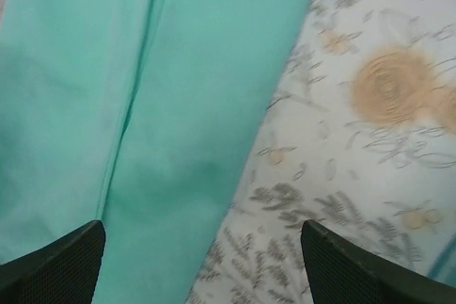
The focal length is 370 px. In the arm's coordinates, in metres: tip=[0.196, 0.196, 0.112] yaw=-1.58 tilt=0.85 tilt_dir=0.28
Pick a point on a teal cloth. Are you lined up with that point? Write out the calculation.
Teal cloth: pixel (133, 94)
Spot straight below the gripper: (250, 201)
Gap right in the image: about -0.085 m
Gap up in the image: about 0.073 m
Image right, in the arm's axes = (cos(yaw), sin(yaw)) = (cos(-1.58), sin(-1.58)) = (-0.009, -1.000)
Image up, in the arm's axes = (-sin(yaw), cos(yaw)) = (1.000, -0.009)
Move = gap right * image right + gap up * image up = -0.085 * (-0.009, -1.000) + 0.073 * (1.000, -0.009) = (0.074, 0.084) m
New position = tip + move = (0.196, 0.196) + (0.074, 0.084) = (0.270, 0.280) m
Distance to move = sqrt(0.074^2 + 0.084^2) = 0.112 m
Lined up (within 0.02 m)? 0.112 >= 0.02, so no
